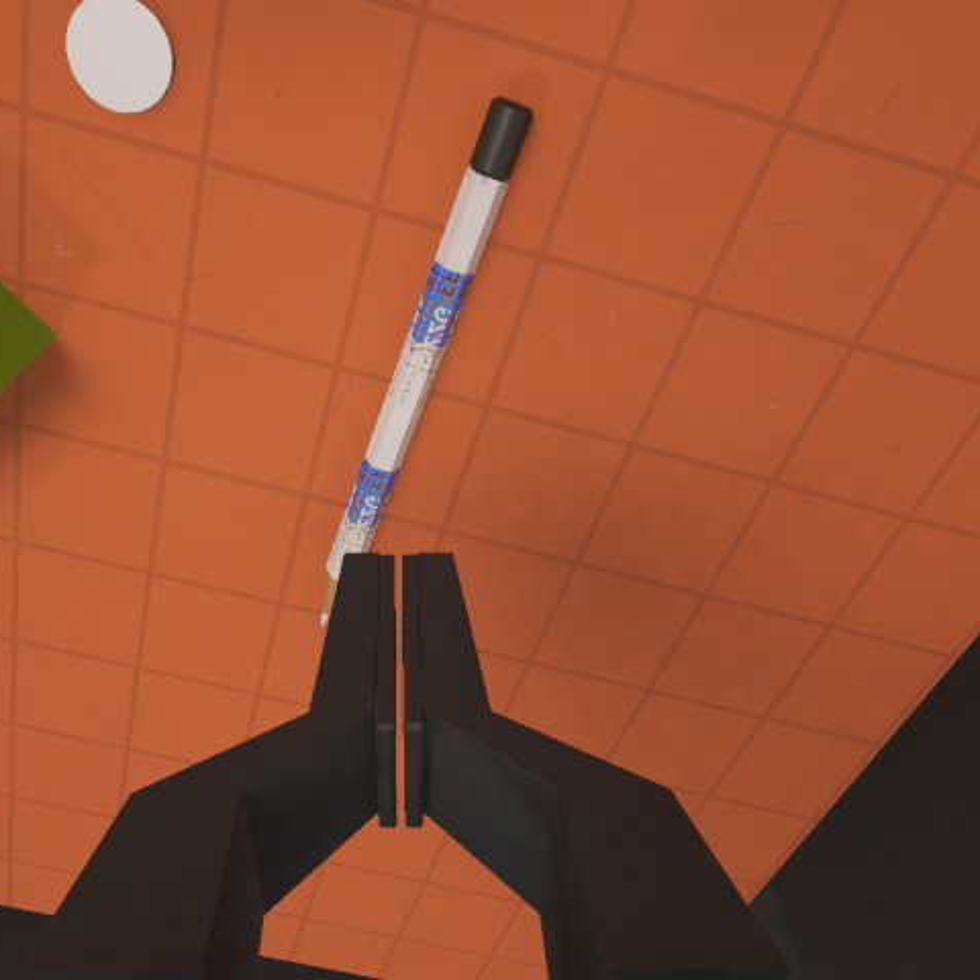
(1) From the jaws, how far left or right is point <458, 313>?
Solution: The lateral move that lines the hand up with point <458, 313> is 1.4 cm right.
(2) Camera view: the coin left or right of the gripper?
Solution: Relative to my fingers, the coin is on my left.
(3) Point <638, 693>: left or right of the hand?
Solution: Point <638, 693> lies to the gripper's right.
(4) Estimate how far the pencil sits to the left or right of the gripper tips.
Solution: The lateral offset of the pencil from the gripper fingertips is 0.8 cm right.
